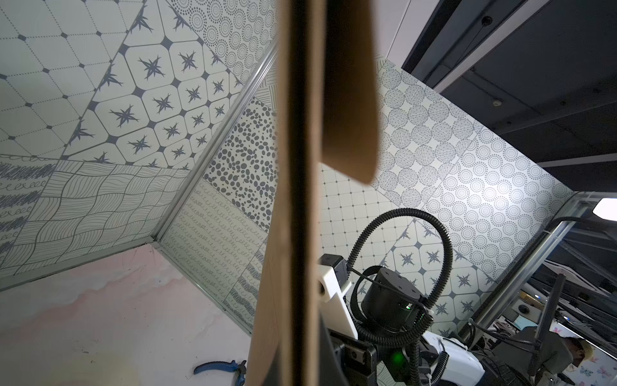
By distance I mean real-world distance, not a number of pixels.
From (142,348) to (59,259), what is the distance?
0.967 ft

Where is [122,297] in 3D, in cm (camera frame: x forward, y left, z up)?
(54.2, 45.4, -25.8)

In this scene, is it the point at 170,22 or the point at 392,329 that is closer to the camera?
the point at 392,329

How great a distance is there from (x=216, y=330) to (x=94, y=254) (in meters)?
0.39

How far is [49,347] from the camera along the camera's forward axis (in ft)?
1.28

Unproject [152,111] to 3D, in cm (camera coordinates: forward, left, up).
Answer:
(50.8, 35.7, 16.8)

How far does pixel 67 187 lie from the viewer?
441 millimetres

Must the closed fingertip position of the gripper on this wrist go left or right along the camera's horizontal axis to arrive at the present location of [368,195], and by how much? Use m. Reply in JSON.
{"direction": "right", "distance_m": 0.210}

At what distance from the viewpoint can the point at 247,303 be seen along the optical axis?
786mm

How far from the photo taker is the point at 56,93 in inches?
13.53

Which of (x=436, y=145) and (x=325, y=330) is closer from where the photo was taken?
(x=325, y=330)

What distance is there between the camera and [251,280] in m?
0.78

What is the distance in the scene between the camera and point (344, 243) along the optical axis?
73.0 cm

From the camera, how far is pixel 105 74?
384mm

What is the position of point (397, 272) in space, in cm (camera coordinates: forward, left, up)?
(71.1, -30.6, -25.9)

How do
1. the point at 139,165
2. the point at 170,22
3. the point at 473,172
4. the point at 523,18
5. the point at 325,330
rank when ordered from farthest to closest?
the point at 523,18, the point at 473,172, the point at 139,165, the point at 170,22, the point at 325,330

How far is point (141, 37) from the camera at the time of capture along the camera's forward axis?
0.40m

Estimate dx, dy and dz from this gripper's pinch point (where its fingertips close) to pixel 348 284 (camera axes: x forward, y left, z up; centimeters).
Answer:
(16.0, -5.2, -5.6)

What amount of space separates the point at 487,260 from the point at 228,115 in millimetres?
956

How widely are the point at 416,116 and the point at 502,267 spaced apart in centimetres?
51.6

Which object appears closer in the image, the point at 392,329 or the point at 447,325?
the point at 392,329

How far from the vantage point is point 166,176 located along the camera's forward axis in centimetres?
68.6

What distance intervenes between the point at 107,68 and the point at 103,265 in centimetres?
47.3

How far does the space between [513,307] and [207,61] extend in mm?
1087

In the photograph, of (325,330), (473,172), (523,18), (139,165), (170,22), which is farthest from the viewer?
(523,18)

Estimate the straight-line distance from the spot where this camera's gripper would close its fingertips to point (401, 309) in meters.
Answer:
0.25

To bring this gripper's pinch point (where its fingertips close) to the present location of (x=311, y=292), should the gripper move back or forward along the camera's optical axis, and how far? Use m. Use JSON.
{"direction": "back", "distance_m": 0.017}
